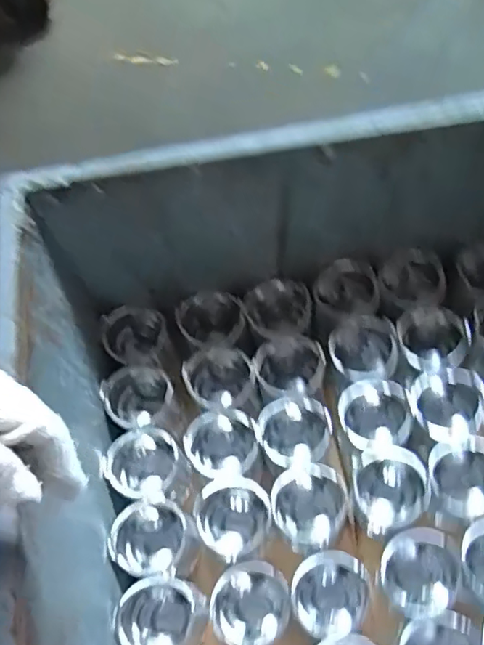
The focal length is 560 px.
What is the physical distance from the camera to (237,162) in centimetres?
64.9

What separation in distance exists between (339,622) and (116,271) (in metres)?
0.512

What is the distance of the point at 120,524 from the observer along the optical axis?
65.1 cm

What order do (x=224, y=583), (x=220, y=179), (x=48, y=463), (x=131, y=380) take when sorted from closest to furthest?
(x=48, y=463) → (x=224, y=583) → (x=220, y=179) → (x=131, y=380)

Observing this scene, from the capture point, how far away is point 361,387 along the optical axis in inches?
28.11

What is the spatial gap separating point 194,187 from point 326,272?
0.781 ft

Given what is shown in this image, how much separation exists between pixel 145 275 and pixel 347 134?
31.2 centimetres

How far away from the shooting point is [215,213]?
0.692m

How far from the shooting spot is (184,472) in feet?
2.392

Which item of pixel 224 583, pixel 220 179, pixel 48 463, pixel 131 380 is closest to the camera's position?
pixel 48 463

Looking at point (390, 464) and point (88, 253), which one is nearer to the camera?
point (390, 464)

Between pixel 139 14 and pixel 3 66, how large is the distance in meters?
0.480

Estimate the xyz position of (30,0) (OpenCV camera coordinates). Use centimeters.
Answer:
(-62.2, -93.5, 198.6)

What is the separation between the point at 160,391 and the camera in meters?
0.793

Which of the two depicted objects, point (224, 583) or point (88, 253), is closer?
point (224, 583)

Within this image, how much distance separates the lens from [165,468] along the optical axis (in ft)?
2.404

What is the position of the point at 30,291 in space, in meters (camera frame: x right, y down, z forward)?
(-0.213, -0.024, 0.612)

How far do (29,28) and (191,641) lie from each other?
2.004m

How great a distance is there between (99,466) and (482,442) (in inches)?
18.29

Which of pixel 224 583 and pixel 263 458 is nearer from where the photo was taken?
pixel 224 583

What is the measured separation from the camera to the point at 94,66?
2.069m

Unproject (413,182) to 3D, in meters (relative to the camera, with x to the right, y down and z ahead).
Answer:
(0.197, -0.151, 0.659)

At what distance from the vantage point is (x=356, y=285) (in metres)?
0.823
